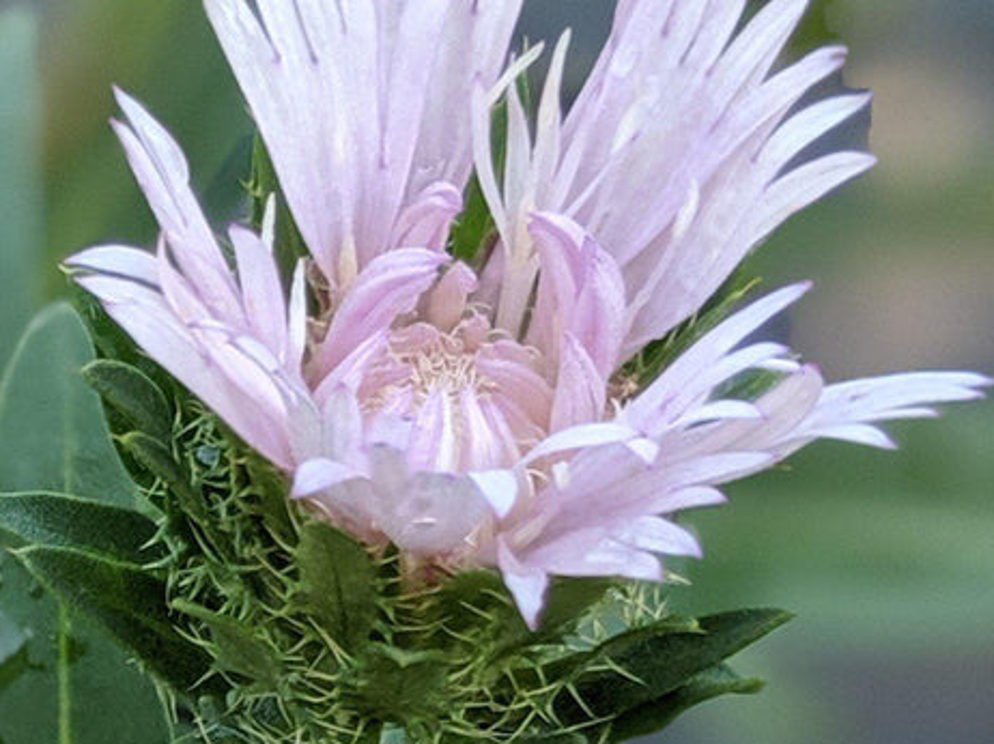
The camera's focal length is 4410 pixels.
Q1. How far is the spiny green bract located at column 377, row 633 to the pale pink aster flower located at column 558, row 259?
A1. Straight line: 1 inch.

